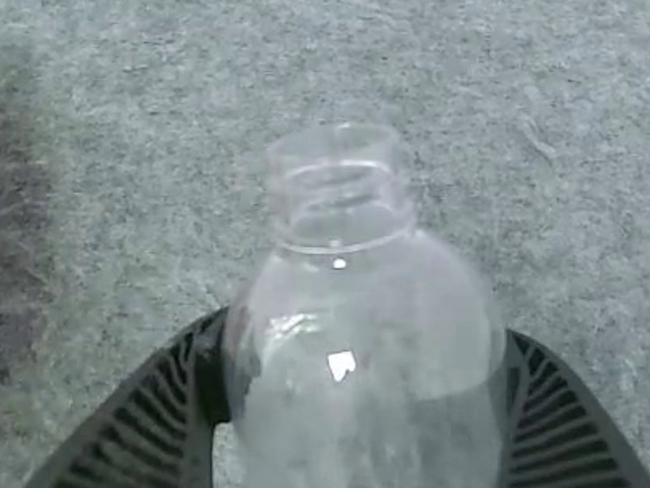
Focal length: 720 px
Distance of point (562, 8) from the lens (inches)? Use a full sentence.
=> By my estimate, point (562, 8) is 14.0 inches from the camera.
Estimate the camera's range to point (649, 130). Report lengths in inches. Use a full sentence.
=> By my estimate, point (649, 130) is 12.1 inches from the camera.
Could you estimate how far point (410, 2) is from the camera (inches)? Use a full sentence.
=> Seen from the camera, point (410, 2) lies at a depth of 14.3 inches.
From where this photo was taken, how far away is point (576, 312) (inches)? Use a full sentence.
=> The depth of point (576, 312) is 10.2 inches.
